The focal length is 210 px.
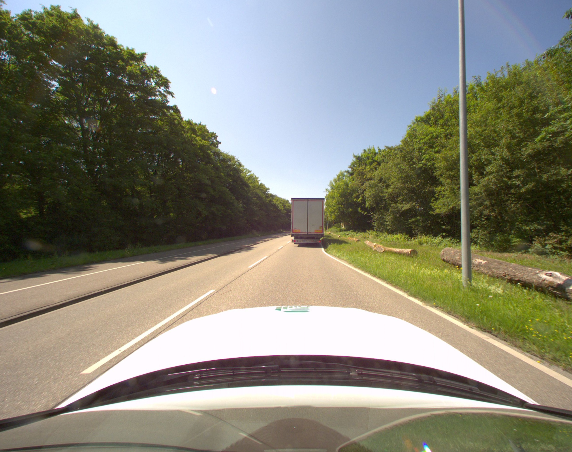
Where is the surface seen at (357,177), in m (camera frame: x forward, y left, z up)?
(30.08, -9.49, 6.47)

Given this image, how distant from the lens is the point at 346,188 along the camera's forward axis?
3419 cm

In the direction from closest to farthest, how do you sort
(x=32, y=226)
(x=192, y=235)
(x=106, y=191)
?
(x=32, y=226) → (x=106, y=191) → (x=192, y=235)

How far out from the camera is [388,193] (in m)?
20.5

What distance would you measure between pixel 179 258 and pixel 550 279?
13116 mm

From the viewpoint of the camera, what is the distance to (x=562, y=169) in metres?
8.51

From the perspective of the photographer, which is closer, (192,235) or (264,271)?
(264,271)

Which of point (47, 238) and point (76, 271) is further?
point (47, 238)

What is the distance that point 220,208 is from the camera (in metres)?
25.5

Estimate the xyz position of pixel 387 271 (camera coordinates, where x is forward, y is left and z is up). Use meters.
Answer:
(5.98, -2.73, -1.28)

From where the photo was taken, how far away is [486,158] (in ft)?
30.4

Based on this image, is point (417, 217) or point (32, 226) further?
point (417, 217)

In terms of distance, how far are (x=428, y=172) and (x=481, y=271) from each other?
15.1 m

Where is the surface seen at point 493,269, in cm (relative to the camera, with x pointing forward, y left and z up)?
(533, -506, -109)

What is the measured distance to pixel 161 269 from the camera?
8.66m

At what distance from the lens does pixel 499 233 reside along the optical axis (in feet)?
37.8

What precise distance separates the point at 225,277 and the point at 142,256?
27.1ft

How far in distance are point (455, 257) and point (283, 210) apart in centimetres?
5957

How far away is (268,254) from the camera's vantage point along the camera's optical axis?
483 inches

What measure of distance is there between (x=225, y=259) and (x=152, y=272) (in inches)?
152

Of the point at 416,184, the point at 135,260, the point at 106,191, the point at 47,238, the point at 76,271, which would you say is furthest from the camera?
the point at 106,191

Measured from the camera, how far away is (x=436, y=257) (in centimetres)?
783

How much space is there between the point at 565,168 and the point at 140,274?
16.9 meters
